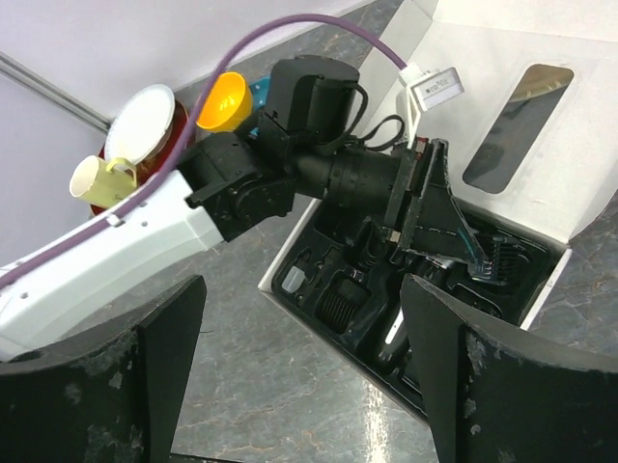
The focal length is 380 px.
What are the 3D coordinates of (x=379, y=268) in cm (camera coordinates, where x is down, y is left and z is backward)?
(4.0, -8.0, -42.1)

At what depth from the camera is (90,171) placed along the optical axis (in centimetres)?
67.3

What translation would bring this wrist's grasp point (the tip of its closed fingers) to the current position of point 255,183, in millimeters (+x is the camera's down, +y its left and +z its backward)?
(-59, 39, -146)

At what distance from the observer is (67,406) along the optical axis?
65 mm

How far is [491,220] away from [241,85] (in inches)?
17.91

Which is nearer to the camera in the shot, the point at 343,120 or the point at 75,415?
the point at 75,415

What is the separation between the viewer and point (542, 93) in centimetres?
38.7

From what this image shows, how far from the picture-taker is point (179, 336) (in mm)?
121

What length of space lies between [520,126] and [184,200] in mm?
340

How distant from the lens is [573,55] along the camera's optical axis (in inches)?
15.04

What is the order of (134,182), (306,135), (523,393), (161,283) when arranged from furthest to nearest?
(134,182) > (161,283) > (306,135) > (523,393)

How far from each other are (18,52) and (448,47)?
0.86 m

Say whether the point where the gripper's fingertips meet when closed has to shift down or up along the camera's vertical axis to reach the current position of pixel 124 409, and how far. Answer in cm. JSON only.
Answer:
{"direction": "down", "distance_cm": 1.9}

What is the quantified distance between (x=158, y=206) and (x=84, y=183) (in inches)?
19.07

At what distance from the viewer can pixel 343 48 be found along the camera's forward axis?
2.077ft

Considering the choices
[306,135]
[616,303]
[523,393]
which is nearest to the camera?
[523,393]

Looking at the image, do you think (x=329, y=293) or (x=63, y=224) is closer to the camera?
(x=329, y=293)

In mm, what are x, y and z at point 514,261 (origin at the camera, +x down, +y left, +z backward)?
(29, -202, -366)

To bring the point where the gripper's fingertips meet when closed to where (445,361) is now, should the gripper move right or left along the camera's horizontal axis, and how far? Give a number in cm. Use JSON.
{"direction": "right", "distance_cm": 4.0}

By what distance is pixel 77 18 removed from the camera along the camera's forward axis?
28.36 inches

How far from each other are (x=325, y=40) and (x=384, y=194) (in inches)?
17.97

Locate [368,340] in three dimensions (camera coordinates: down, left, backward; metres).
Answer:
(0.116, -0.065, -0.401)

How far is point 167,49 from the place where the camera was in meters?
0.78

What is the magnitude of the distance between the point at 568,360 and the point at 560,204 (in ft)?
1.11

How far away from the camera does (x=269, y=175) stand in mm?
304

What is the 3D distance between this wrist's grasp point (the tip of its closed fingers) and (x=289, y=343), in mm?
374

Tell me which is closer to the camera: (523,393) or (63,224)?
(523,393)
